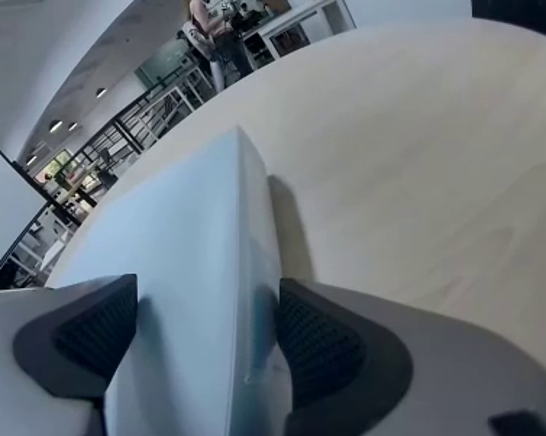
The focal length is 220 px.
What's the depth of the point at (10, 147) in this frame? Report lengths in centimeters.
Somewhere near 280.8 centimeters.
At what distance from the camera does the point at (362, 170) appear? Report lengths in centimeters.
Somewhere near 19.5 centimeters.
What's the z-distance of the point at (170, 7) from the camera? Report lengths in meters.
I'd say 3.061 meters.
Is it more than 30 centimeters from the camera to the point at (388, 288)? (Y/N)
N
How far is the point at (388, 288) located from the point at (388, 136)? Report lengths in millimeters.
I'd say 142 millimeters.
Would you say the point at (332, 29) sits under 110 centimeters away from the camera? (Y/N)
N
